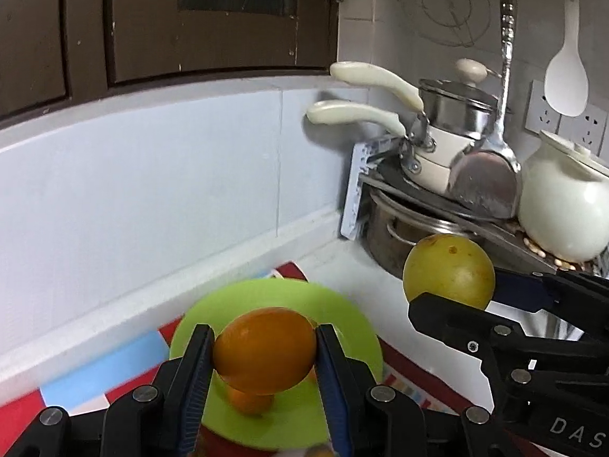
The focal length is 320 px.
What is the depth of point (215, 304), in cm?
37.5
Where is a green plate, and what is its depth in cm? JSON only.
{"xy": [294, 424], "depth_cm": 26.2}
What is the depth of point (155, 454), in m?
0.06
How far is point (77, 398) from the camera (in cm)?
27.0
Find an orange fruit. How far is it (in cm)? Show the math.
Position in the image: (265, 352)
Edge pixels: (213, 351), (315, 351)
Span in pixels = 315 − 213 = 102 px
True span ≈ 3.5 cm
Distance from the camera = focal length × true span / span in pixels = 320 × 3.5 / 102 = 11.0 cm
